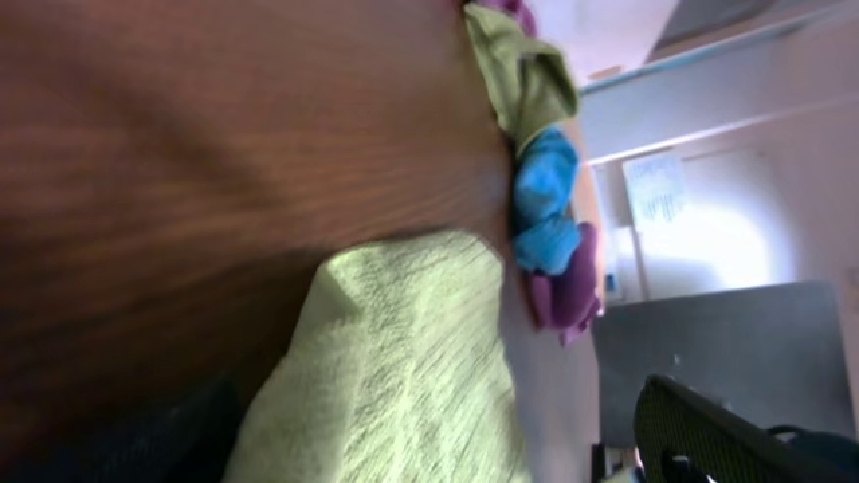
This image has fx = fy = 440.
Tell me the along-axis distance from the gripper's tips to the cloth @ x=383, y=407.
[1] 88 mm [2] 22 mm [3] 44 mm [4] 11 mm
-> 3
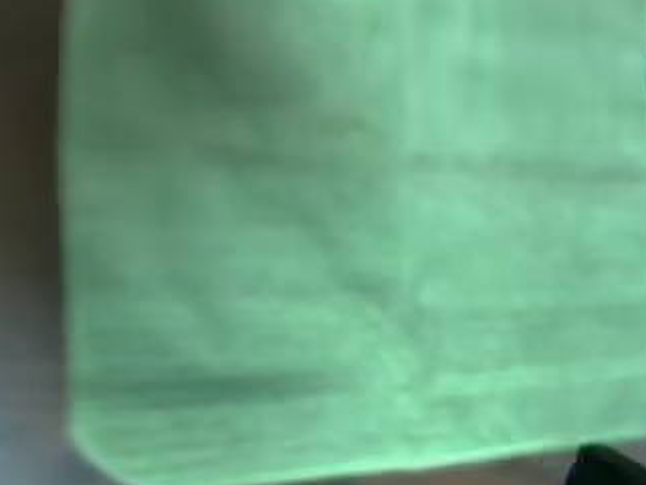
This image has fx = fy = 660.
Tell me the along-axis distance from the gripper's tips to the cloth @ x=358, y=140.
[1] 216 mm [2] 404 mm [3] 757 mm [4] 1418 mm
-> 1
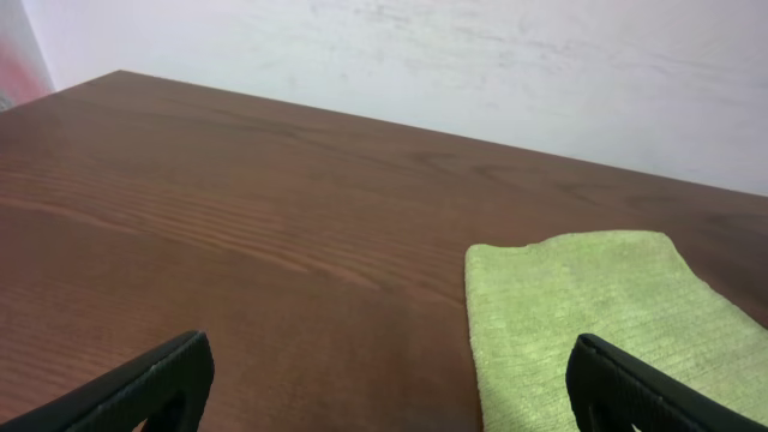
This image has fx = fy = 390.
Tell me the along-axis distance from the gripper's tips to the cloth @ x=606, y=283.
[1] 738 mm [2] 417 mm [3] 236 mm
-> 3
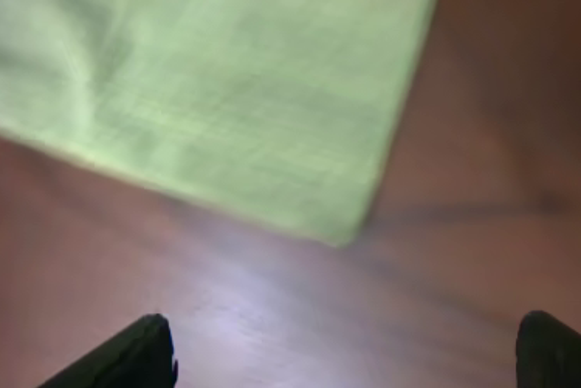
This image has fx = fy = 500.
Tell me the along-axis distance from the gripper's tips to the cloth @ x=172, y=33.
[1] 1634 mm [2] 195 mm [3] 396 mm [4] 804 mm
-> 2
